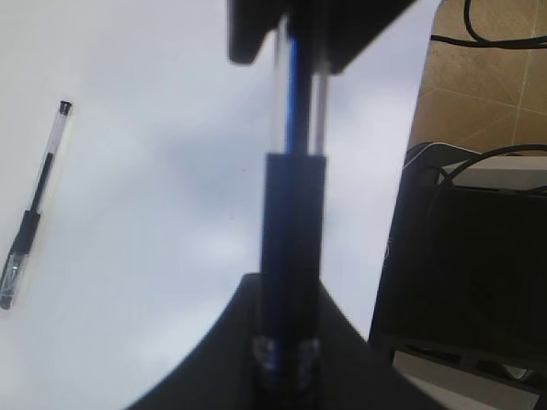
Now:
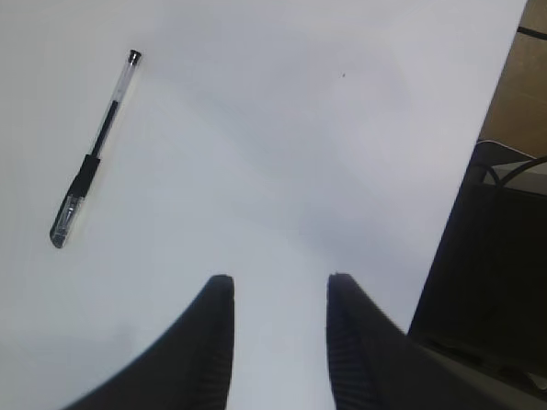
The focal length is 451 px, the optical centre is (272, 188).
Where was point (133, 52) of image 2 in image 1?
[64, 103]
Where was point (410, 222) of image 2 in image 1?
[354, 235]
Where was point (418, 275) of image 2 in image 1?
[368, 286]
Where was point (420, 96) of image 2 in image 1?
[348, 115]
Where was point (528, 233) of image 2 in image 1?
[481, 228]
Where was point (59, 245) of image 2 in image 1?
[6, 306]
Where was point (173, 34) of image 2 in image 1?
[102, 81]
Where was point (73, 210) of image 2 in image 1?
[17, 268]
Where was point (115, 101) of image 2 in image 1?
[50, 153]
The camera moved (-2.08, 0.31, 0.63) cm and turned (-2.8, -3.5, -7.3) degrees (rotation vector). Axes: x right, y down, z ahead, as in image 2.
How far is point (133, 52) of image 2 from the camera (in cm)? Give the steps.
Same point in image 1: (64, 103)
Lens distortion: small
Without the rotation = (64, 103) rotated by (2.8, 3.5, 7.3) degrees = (108, 59)
Disparity in x = 108 - 133 = -25 px
Pixels from centre = 108 - 272 = -164 px
Depth = (focal length * move right - pixels from centre * move ahead) / disparity = (451 * (-2.08) - (-164) * 0.63) / (-25) = (-938.08 - (-103.32)) / (-25) = -834.76 / (-25) = 33.4 cm
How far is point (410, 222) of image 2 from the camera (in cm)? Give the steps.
Same point in image 1: (354, 235)
Lens distortion: small
Without the rotation = (354, 235) rotated by (2.8, 3.5, 7.3) degrees = (377, 225)
Disparity in x = 377 - 410 = -33 px
Pixels from centre = 377 - 272 = 105 px
Depth = (focal length * move right - pixels from centre * move ahead) / disparity = (451 * (-2.08) - 105 * 0.63) / (-33) = (-938.08 - 66.15) / (-33) = -1004.23 / (-33) = 30.4 cm
